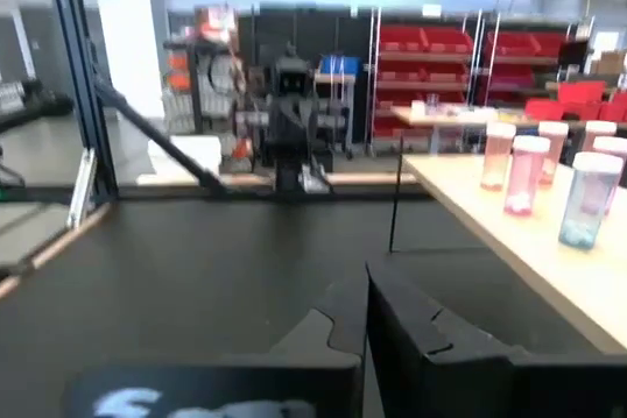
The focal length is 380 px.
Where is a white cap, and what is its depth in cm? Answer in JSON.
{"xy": [590, 162], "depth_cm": 23.9}
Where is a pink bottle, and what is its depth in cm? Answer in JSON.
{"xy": [530, 146], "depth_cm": 29.6}
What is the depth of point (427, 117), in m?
2.669
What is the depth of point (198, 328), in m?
0.395
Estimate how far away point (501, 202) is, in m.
0.348
